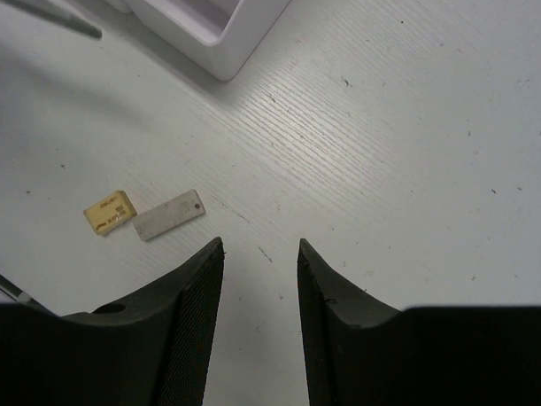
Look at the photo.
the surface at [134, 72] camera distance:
11.0 inches
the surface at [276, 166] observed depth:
11.0 inches
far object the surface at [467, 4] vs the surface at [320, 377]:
the surface at [467, 4]
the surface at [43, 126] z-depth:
11.0 inches
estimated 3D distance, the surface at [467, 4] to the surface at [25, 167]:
15.1 inches
